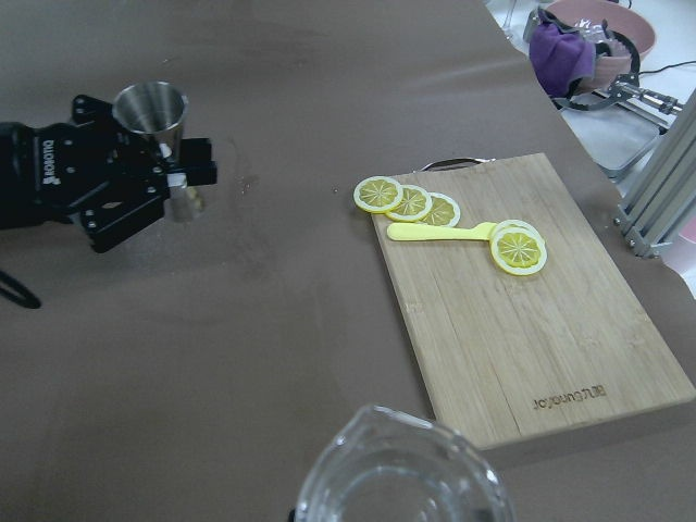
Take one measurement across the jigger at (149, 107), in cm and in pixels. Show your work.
Physical size ≈ 5.1 cm
Endpoints: (124, 89), (182, 131)
Size in pixels = √((182 - 124)² + (131 - 89)²) = 72 px
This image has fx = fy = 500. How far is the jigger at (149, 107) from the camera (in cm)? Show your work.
Distance from the camera = focal length × physical size / size in pixels = 500 × 5.1 / 72 = 35.4 cm
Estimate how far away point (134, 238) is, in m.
0.576
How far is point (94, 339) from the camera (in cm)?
50.1
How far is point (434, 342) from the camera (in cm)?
48.5
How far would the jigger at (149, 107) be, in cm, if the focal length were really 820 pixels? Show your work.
Distance from the camera = focal length × physical size / size in pixels = 820 × 5.1 / 72 = 58.1 cm
